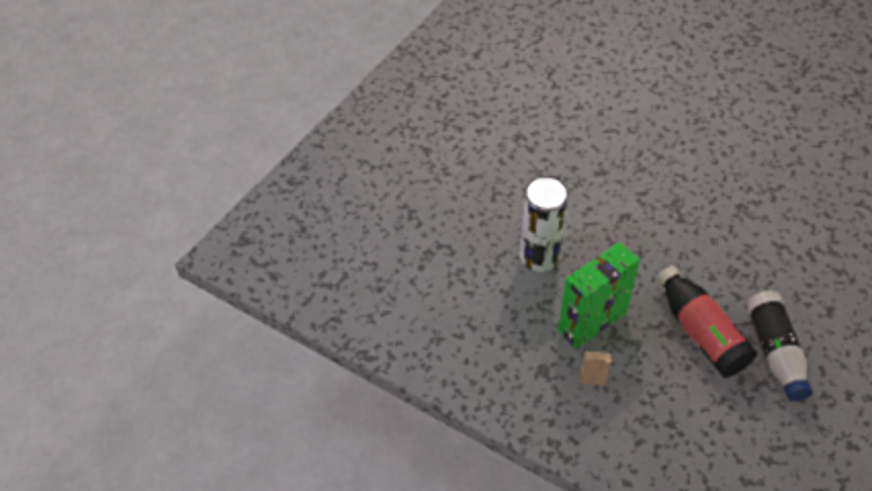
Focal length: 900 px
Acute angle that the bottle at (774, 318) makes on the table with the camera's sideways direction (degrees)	85
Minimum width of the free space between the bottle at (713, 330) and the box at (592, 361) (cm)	11.8
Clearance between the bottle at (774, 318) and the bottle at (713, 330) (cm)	1.4
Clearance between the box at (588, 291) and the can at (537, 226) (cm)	7.6
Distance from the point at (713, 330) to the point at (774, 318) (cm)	8.4
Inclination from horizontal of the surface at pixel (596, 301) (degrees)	89
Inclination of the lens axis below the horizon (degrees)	51
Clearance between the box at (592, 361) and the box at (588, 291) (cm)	3.6
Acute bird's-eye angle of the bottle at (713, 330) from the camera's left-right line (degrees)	64
